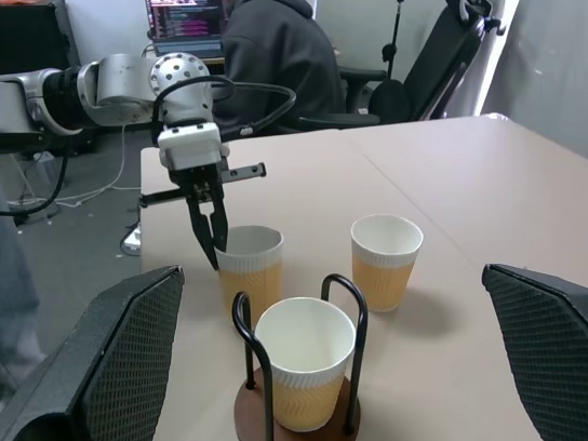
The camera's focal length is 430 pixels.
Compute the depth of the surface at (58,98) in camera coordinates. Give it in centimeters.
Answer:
Roughly 41.6 cm.
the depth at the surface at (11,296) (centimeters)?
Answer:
Roughly 102.7 cm.
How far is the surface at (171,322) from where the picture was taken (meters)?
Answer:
Roughly 0.093 m.
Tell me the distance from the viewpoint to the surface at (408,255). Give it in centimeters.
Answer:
Roughly 39.9 cm.
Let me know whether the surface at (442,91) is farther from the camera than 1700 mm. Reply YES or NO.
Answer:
NO.
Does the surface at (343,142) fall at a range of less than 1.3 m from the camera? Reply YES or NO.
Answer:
YES.
